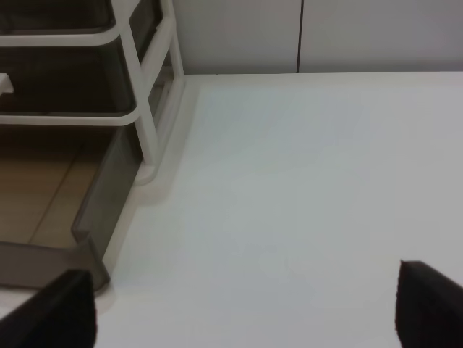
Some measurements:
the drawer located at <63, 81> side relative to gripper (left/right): left
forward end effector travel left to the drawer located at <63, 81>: 11.0 inches
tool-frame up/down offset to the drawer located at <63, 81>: up by 0.2 inches
